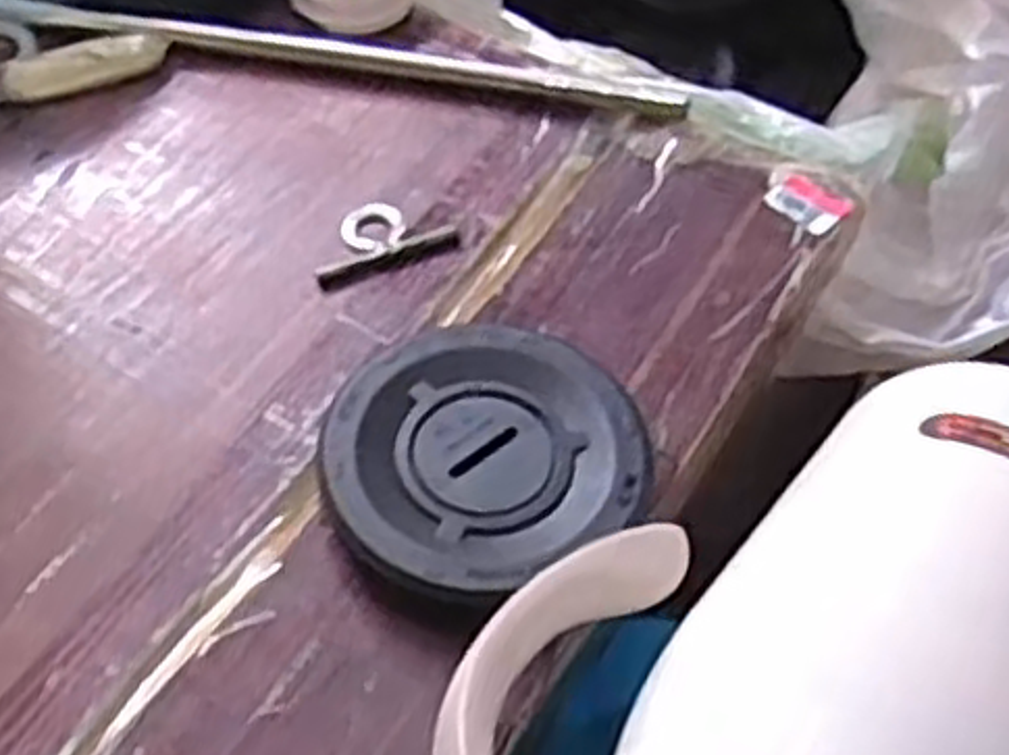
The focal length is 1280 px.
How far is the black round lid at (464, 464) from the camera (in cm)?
51.0
